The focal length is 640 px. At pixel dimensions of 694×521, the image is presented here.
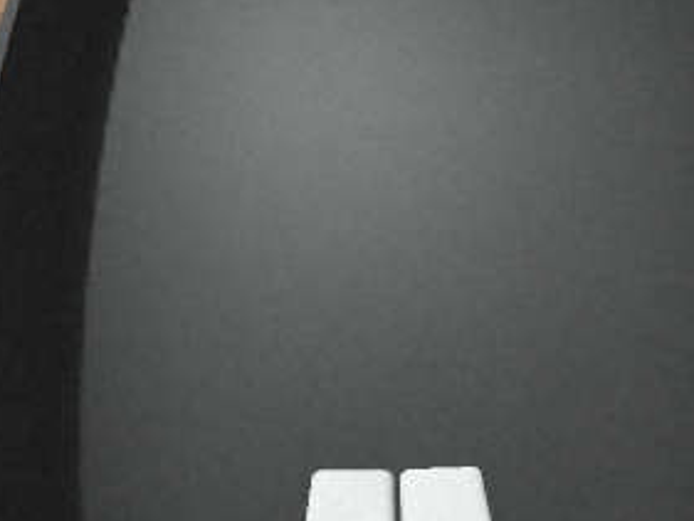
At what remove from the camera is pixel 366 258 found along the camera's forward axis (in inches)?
6.69

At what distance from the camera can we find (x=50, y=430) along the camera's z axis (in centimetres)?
17.7

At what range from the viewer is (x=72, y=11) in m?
0.186

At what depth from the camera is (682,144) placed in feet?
0.516

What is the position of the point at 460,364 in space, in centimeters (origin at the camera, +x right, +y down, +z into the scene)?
(2.9, 2.7, 16.0)

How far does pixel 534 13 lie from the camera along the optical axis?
0.173 meters

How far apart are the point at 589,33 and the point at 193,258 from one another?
0.132 metres

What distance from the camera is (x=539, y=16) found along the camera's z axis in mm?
173

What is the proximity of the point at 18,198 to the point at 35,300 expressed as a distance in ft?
0.098

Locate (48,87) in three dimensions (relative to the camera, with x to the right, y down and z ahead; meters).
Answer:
(-0.092, -0.052, 0.177)

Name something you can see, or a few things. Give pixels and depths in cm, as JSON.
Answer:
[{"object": "tray", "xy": [426, 258], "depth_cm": 16.7}]

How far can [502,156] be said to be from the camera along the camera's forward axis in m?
0.167

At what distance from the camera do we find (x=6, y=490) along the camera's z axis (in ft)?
0.504
